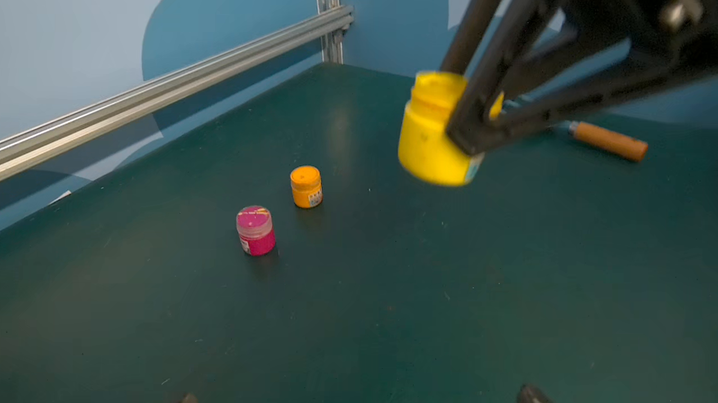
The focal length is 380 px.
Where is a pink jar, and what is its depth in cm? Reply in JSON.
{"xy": [254, 233], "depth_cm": 34.7}
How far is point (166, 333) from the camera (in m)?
0.303
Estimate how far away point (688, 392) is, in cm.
25.6
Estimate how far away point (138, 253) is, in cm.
37.1
